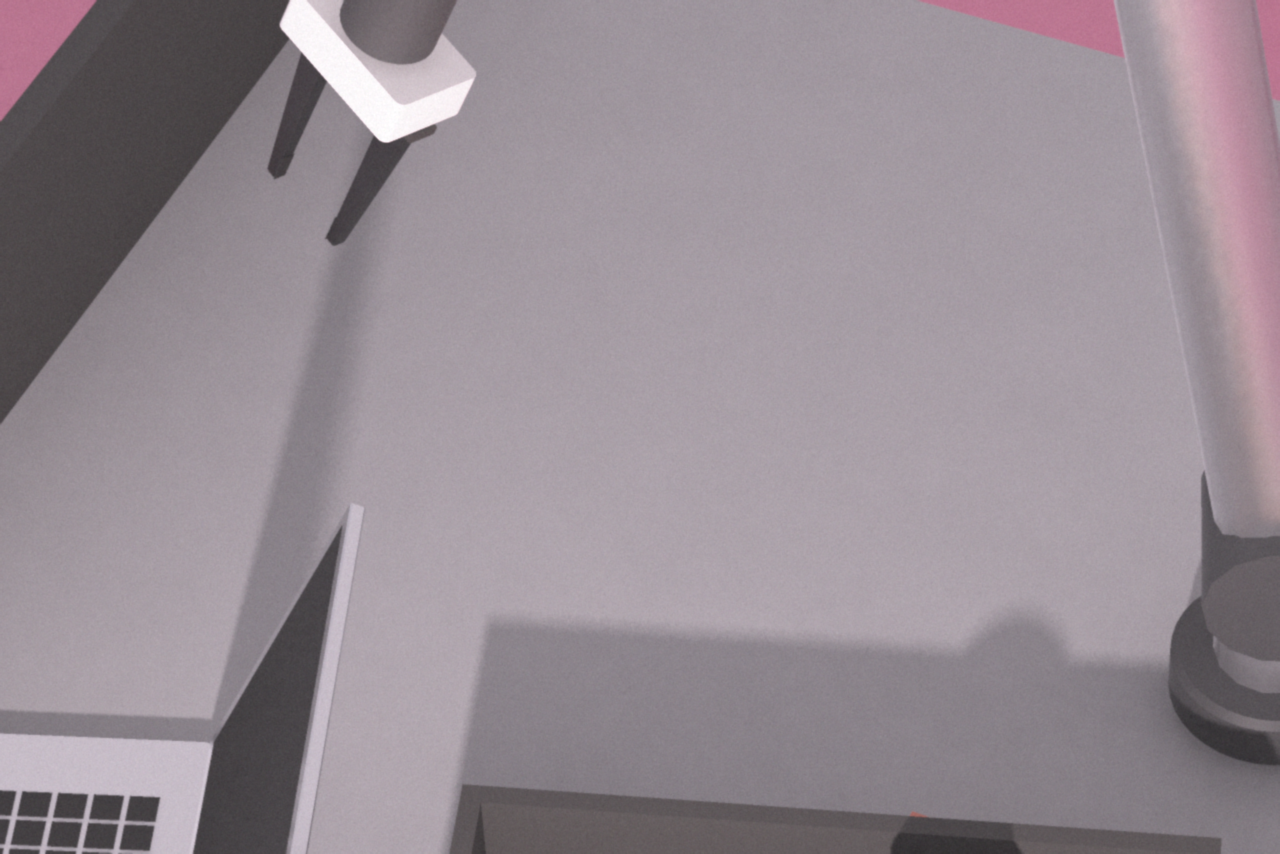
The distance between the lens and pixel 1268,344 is 7.7 feet.
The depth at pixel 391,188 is 9.4 feet.
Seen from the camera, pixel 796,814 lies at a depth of 8.0 feet.
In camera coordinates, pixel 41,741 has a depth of 8.5 feet.
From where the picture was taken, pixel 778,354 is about 9.1 feet away.
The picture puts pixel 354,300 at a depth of 9.2 feet.
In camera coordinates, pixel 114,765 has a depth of 8.4 feet.
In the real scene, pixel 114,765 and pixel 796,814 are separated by 1.2 feet, point to point.
